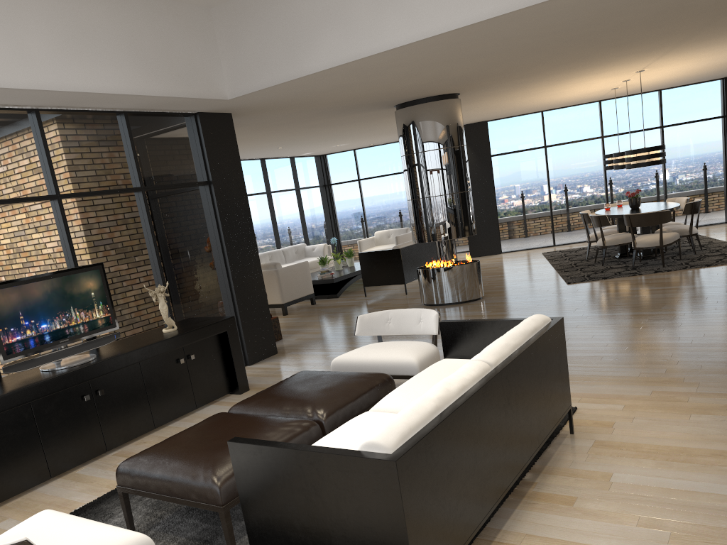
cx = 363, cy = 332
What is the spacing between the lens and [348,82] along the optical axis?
20.2ft

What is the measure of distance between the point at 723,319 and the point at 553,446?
3.13m

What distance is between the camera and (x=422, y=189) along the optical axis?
8358 millimetres

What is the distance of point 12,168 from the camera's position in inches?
196

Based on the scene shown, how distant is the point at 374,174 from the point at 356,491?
13.1m

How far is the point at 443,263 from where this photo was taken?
864 centimetres

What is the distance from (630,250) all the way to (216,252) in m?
7.13

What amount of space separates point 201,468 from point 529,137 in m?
11.5

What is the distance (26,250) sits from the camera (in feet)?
16.6

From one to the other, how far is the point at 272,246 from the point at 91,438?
29.6 feet

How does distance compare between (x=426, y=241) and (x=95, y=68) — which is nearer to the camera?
(x=95, y=68)

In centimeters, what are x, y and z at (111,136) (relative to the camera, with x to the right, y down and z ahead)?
(-230, -179, 572)

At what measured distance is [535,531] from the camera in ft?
9.56

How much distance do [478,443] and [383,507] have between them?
2.15 ft

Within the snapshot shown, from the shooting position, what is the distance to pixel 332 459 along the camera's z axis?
2.28 m

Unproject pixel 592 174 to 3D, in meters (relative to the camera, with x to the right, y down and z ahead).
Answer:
(4.63, -3.19, 12.68)

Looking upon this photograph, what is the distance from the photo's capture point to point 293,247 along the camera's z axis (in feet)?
44.1

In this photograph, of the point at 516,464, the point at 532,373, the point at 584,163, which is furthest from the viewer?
the point at 584,163

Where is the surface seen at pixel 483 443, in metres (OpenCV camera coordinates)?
(0.53, 0.49, 2.74)

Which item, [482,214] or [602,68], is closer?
[602,68]

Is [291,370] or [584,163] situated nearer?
[291,370]

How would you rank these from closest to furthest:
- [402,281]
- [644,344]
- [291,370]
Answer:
[644,344], [291,370], [402,281]

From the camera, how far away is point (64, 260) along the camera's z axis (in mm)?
5327
